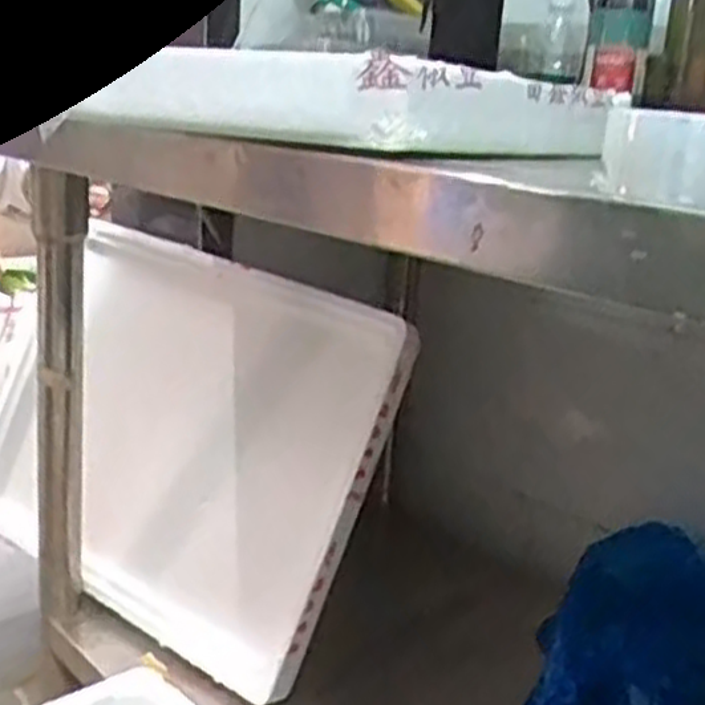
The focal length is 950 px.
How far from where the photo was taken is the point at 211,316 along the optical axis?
1160 mm

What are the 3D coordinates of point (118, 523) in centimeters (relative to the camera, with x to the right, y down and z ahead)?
(-28.5, 20.9, 116.7)

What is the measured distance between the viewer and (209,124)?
621 mm

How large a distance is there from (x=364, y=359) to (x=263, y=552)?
0.812ft

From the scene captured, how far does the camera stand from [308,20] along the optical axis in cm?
117.4

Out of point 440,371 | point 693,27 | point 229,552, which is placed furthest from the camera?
point 440,371

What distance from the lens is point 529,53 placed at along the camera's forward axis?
109.1 cm

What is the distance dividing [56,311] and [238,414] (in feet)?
0.781

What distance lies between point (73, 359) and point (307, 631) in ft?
1.282

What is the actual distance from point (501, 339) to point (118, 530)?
0.563m

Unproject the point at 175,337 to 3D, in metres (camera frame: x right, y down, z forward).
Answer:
(-0.219, -0.018, 1.181)

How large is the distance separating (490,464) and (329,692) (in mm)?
466

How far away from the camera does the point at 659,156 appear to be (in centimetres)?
43.5

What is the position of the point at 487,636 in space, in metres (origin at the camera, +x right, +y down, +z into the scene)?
(0.157, 0.329, 1.099)

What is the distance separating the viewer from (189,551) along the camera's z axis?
3.670 ft

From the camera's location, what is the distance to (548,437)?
1.316m

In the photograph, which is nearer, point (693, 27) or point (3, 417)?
point (693, 27)

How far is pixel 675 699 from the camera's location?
41.28 inches

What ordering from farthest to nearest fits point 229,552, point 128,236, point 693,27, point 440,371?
point 440,371 → point 128,236 → point 229,552 → point 693,27

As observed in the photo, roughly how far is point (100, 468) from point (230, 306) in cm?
26.7

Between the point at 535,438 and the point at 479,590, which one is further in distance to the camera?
the point at 479,590

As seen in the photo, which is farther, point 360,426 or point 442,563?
point 442,563

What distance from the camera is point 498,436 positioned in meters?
1.375
